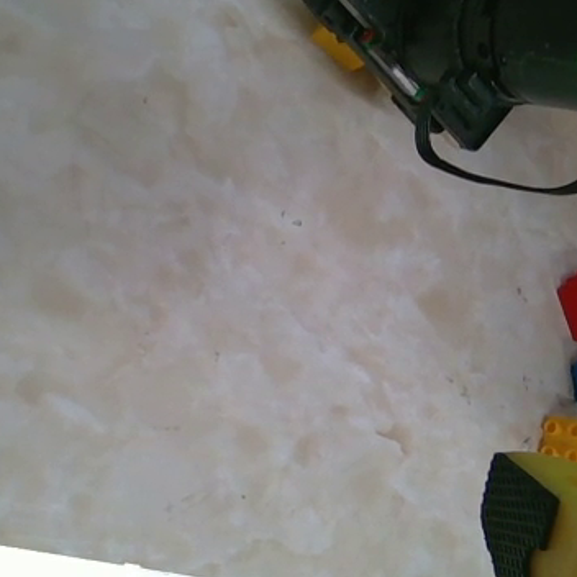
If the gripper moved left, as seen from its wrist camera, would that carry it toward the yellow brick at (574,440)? no
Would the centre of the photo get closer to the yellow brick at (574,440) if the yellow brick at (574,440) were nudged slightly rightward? no
